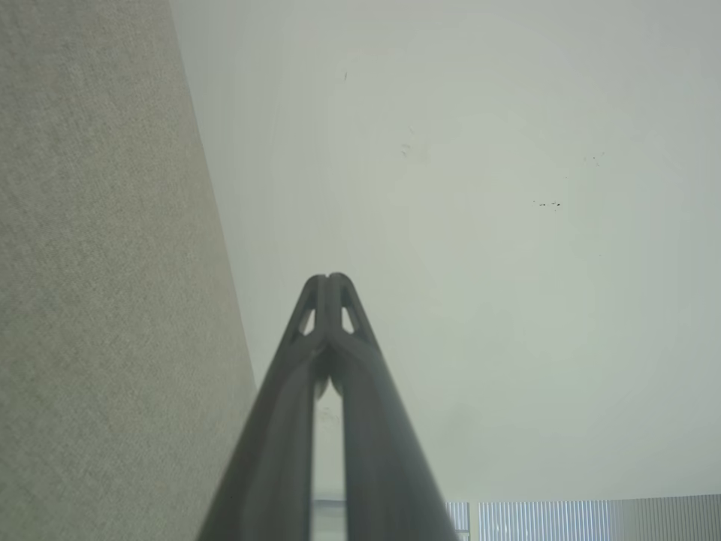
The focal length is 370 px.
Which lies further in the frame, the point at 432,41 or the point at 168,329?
the point at 432,41

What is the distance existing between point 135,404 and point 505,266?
0.642 m

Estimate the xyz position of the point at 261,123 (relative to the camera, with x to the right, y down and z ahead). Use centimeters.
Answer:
(-14.8, -22.2, 54.4)

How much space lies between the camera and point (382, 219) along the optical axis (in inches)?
25.42

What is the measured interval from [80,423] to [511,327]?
77.0 centimetres

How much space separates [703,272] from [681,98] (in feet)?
1.163

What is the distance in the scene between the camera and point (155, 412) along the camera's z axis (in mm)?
249

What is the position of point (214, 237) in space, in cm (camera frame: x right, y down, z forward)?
(-14.1, -3.3, 35.2)

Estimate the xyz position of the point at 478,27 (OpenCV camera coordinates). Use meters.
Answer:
(0.158, -0.324, 0.481)

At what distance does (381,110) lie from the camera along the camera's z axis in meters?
0.540

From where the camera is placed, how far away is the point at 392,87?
52.2 cm

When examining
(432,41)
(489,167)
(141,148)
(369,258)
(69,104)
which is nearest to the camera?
(69,104)

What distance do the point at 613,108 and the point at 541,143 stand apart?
111 mm

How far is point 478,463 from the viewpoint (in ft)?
3.309

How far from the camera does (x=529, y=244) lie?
68.1 centimetres

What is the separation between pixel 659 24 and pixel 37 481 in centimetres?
77.1

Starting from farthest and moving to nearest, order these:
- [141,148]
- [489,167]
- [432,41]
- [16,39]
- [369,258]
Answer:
1. [369,258]
2. [489,167]
3. [432,41]
4. [141,148]
5. [16,39]

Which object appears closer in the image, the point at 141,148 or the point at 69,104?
the point at 69,104

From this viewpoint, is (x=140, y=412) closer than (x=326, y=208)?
Yes

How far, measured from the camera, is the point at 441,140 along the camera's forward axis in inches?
22.41

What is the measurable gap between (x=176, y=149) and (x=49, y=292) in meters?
0.154

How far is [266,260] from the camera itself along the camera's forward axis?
2.258 ft

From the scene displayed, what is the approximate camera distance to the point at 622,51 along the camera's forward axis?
19.71 inches
